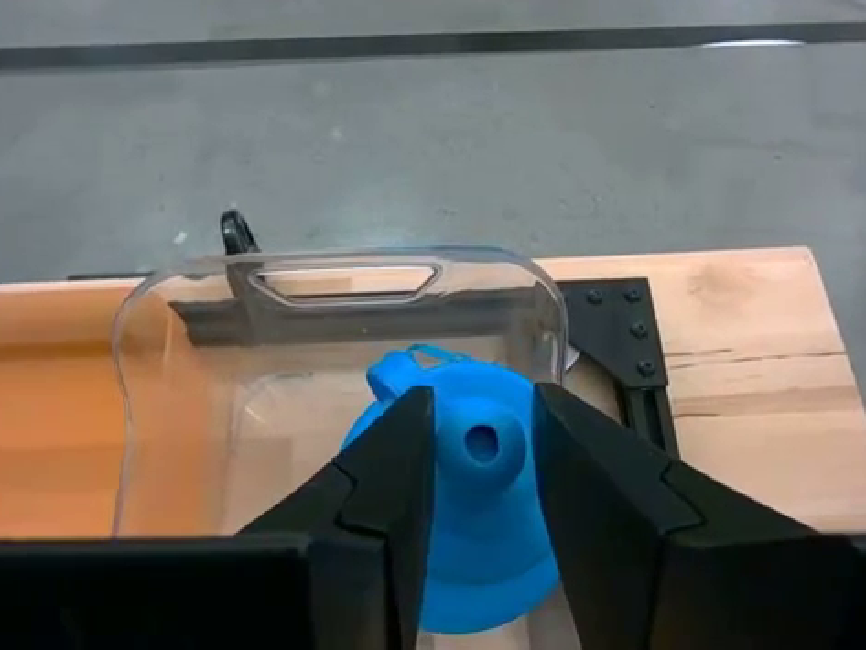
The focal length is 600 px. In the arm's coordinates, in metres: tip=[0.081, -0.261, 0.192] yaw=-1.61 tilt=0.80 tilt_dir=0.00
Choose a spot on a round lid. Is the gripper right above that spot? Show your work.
Round lid: pixel (491, 574)
Going straight down, the gripper lands at: (497, 418)
Error right in the picture ≈ -0.001 m
Error up in the picture ≈ -0.026 m
Picture right, in the arm's axes = (cos(yaw), sin(yaw)) = (cos(-1.61), sin(-1.61)) = (-0.039, -0.999)
Picture up, in the arm's axes = (-sin(yaw), cos(yaw)) = (0.999, -0.039)
Move = error right × picture right + error up × picture up = -0.001 × (-0.039, -0.999) + (-0.026) × (0.999, -0.039) = (-0.026, 0.002) m
Target = tip + move = (0.081, -0.261) + (-0.026, 0.002) = (0.055, -0.259) m
Length of the move = √((-0.026)² + 0.002²) = 0.026 m
Lined up (within 0.02 m)? 0.026 ≥ 0.02, so no
